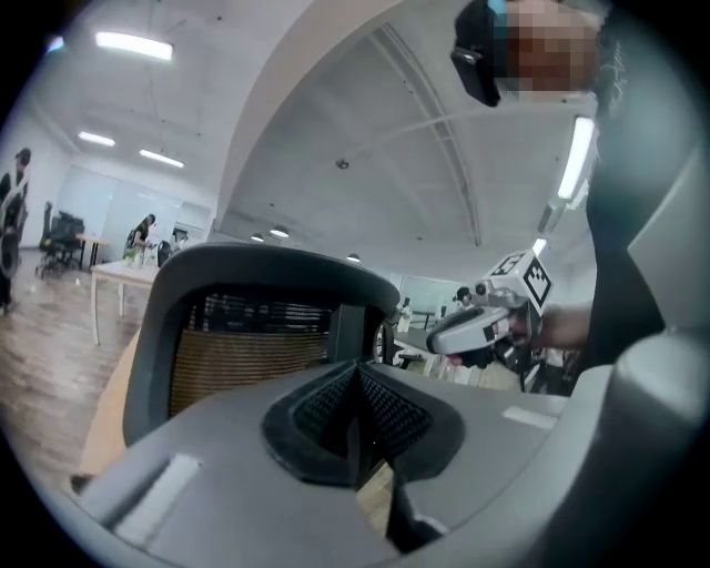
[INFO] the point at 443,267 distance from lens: 17.4 ft
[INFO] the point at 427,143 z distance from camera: 6.3 ft
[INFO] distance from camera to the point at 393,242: 20.3 ft
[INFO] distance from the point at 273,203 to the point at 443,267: 19.4 ft
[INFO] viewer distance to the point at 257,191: 13.1 ft
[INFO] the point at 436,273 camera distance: 17.8 ft
